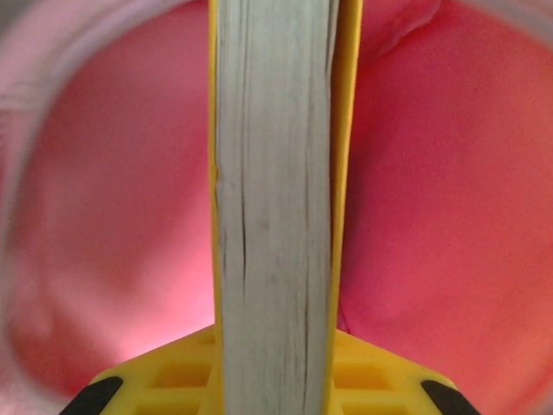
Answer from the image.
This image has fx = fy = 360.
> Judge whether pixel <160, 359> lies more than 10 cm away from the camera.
no
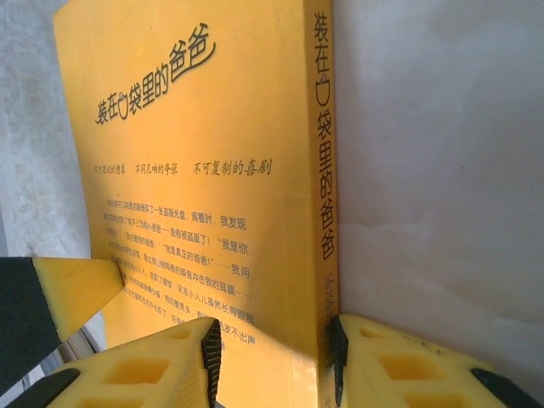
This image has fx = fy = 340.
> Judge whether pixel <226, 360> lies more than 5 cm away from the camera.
yes
